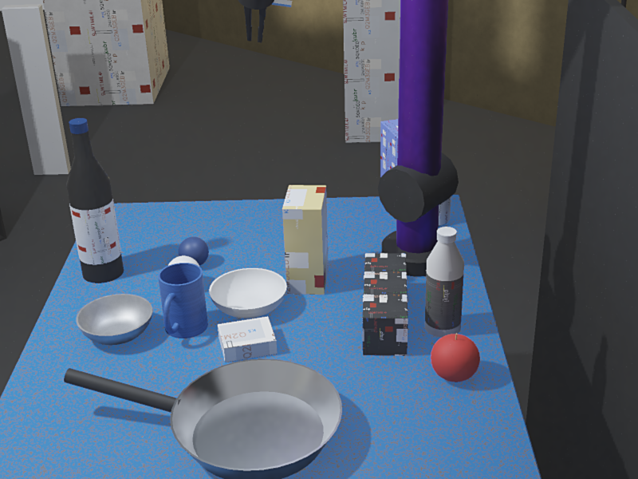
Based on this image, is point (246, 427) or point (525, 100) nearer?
point (246, 427)

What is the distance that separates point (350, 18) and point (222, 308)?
2.31m

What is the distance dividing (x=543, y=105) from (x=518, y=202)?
31.02 inches

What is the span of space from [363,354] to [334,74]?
10.928ft

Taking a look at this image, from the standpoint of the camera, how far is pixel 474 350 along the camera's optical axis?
1377 millimetres

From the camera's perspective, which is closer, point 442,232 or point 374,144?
point 442,232

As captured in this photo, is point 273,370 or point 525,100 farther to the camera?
point 525,100

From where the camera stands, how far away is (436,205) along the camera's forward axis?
1.65 meters

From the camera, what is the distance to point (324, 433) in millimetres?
1301

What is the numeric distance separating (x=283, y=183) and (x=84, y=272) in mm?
1908

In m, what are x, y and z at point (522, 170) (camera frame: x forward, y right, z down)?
(3.588, 0.792, -0.268)

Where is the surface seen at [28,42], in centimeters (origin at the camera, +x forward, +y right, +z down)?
(341.9, -107.7, -72.8)

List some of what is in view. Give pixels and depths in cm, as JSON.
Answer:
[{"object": "bottle", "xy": [92, 211], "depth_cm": 161.7}, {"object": "bowl", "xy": [115, 318], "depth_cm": 157.0}]

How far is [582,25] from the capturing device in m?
1.68

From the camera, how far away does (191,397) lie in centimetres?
133.8

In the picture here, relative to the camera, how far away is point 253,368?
1.39 meters

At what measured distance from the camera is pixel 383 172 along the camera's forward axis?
1896 mm

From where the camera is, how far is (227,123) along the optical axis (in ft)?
13.49
